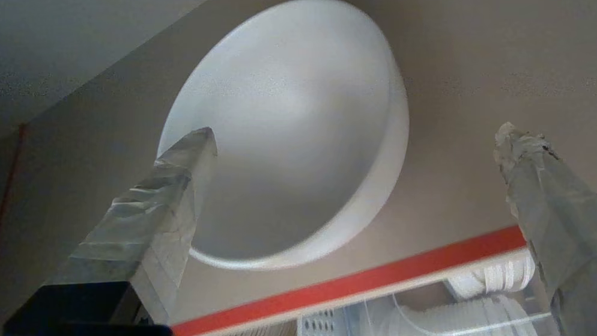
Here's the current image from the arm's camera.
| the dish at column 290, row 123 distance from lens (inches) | 8 |
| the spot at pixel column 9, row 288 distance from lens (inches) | 15 |
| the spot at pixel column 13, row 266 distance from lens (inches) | 15 |
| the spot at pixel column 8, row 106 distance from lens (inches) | 18 |
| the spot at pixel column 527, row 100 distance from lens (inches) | 7 |
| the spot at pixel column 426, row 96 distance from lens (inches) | 8 |
